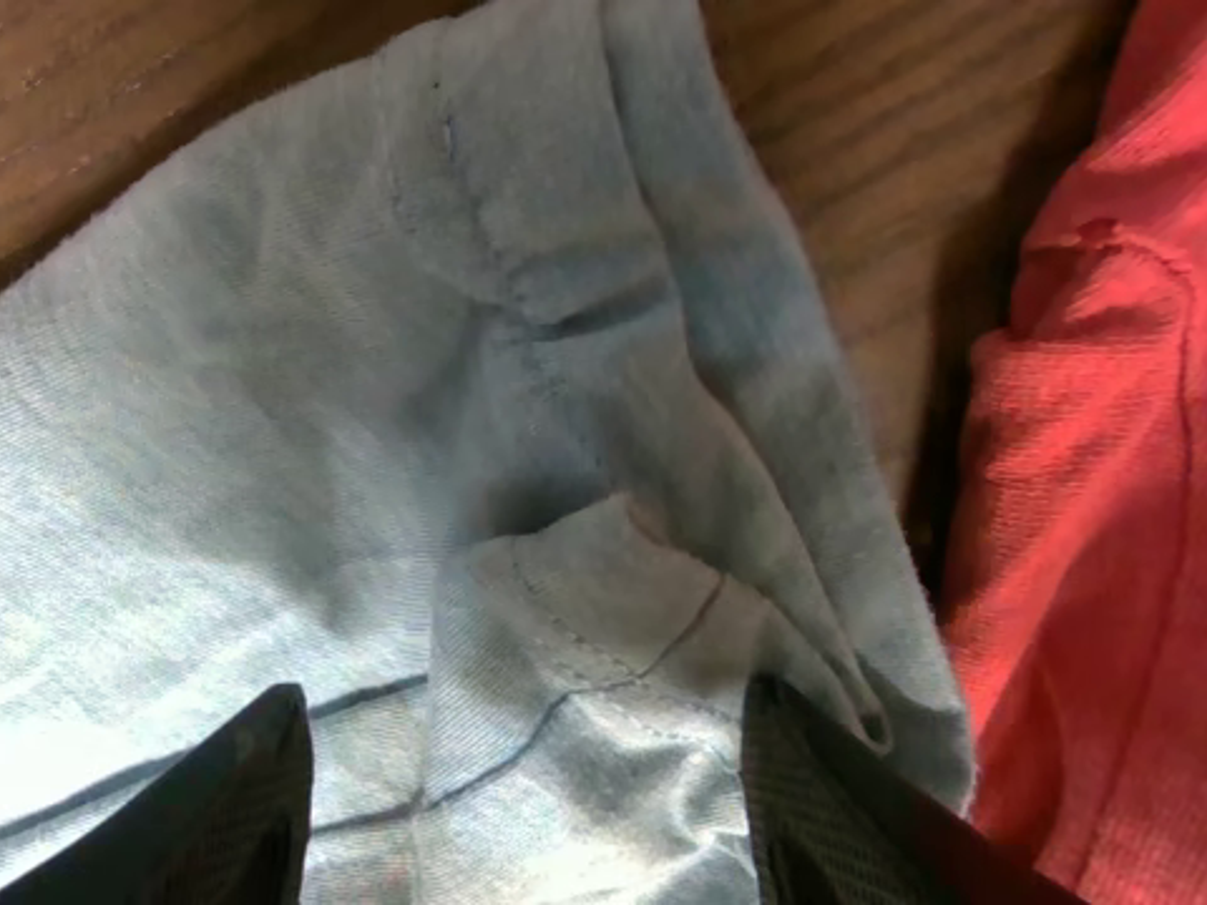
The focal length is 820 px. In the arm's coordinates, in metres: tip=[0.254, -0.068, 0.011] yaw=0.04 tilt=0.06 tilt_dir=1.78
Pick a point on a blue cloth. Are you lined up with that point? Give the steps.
Blue cloth: pixel (554, 604)
Where the gripper would land: (520, 713)
Offset right in the picture ≈ 0.005 m
Offset up in the picture ≈ 0.015 m
Picture right, in the arm's axes = (cos(yaw), sin(yaw)) = (cos(0.04), sin(0.04)) = (0.999, 0.040)
Picture up, in the arm's axes = (-sin(yaw), cos(yaw)) = (-0.040, 0.999)
Move = offset right × picture right + offset up × picture up = 0.005 × (0.999, 0.040) + 0.015 × (-0.040, 0.999) = (0.004, 0.015) m
Goal = tip + move = (0.254, -0.068) + (0.004, 0.015) = (0.258, -0.053) m
Length of the move = √(0.004² + 0.015²) = 0.016 m
Lined up (within 0.02 m)? 0.016 < 0.02, so yes
